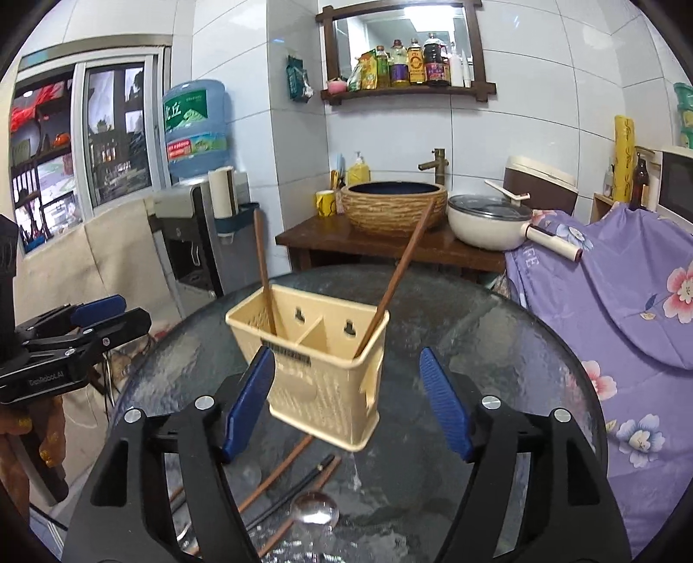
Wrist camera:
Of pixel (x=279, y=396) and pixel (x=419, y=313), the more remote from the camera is pixel (x=419, y=313).
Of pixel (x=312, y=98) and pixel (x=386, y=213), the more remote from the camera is pixel (x=312, y=98).
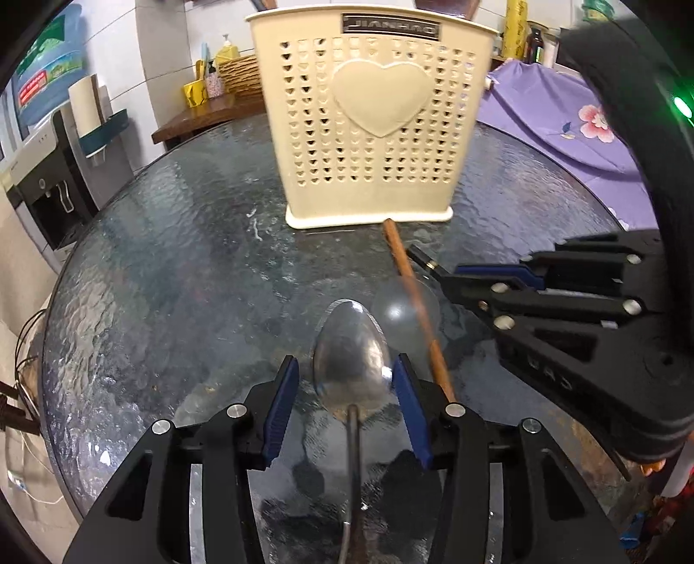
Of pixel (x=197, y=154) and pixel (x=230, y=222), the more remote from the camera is pixel (x=197, y=154).
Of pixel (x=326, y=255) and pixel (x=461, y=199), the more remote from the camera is pixel (x=461, y=199).
